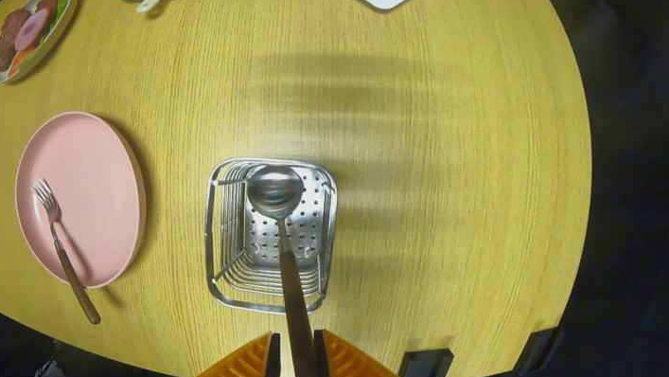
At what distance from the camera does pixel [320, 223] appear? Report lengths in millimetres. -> 262
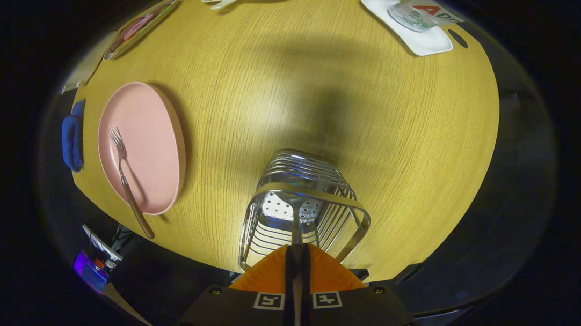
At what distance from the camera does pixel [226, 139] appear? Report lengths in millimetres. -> 185
